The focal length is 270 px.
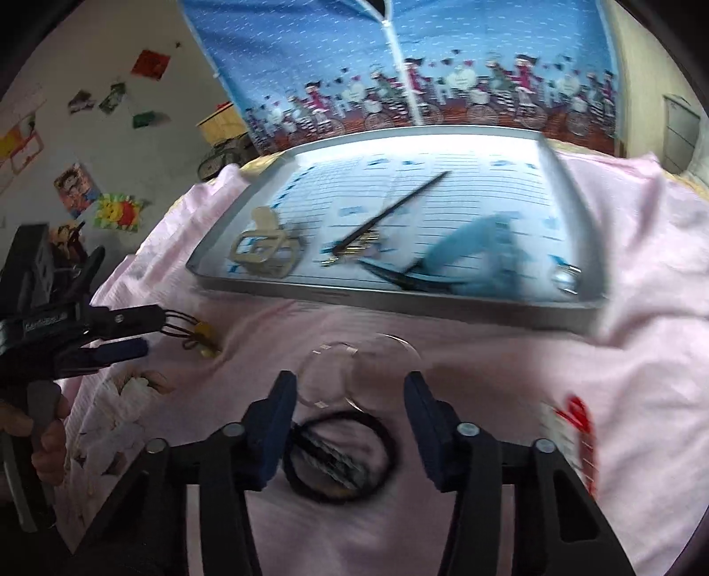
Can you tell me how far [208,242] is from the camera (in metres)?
0.271

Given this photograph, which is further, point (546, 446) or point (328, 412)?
point (328, 412)

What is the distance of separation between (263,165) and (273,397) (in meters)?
0.474

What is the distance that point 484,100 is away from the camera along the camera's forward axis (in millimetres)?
583

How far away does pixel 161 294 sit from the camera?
0.858ft

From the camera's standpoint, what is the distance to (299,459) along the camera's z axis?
123mm

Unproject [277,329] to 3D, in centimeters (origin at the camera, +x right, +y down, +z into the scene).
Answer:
(-5.3, 1.5, 19.2)

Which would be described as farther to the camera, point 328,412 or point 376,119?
point 376,119

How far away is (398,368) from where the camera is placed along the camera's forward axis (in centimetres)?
14.1

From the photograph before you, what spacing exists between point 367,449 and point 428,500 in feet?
0.132

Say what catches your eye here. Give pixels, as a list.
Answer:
- black hair tie [339, 457]
- blurred clear hoops [359, 368]

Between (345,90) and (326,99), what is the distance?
0.275 feet

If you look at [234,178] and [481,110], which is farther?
[481,110]

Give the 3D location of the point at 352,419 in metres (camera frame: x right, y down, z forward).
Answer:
(0.001, 0.057, 0.134)

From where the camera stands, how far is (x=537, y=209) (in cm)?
18.2

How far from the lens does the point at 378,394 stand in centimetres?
13.8

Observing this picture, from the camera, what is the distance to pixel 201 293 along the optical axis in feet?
0.825

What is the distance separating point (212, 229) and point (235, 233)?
0.098ft
